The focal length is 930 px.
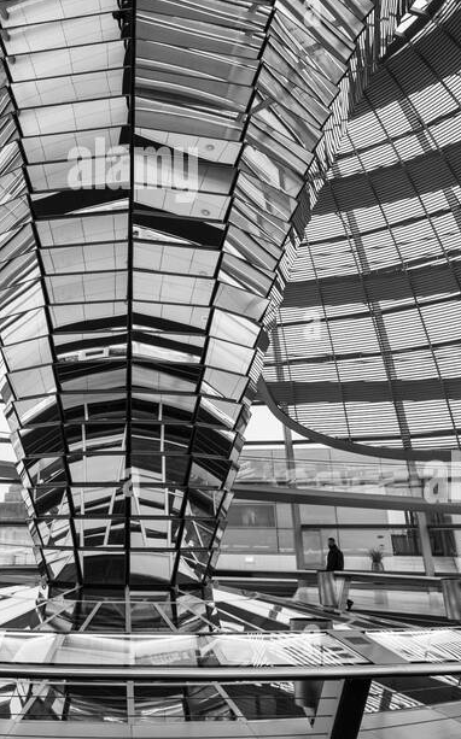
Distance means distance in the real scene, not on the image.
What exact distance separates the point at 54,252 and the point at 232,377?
10.3 ft

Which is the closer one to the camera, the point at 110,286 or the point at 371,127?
the point at 110,286

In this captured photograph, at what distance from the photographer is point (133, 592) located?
42.4 feet

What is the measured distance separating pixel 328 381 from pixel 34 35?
878 inches

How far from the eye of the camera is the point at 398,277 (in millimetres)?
30929

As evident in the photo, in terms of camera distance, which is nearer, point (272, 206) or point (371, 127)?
point (272, 206)

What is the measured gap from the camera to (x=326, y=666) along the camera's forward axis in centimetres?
677

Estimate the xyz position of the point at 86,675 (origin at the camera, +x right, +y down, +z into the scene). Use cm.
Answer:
(-94, 192, 625)

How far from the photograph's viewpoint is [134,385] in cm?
1303

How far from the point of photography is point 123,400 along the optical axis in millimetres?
13039

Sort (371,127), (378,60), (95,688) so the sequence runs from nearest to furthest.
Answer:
(95,688), (378,60), (371,127)

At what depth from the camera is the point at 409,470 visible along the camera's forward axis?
98.4 ft

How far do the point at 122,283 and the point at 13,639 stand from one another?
6.22 m

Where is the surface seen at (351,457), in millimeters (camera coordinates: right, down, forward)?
(3931, 2766, 32288)

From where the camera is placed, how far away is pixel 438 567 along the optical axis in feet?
85.9

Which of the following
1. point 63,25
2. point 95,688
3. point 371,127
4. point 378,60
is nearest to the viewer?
point 95,688

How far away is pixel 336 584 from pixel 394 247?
15841mm

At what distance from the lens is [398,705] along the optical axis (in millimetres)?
9150

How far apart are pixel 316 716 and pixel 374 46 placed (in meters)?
10.1

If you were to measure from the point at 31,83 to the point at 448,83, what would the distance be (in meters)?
14.4

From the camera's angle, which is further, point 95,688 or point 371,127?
point 371,127

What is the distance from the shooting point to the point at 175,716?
27.6 ft

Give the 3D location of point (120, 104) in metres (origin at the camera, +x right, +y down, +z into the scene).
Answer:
(-1.47, -3.56, 12.07)
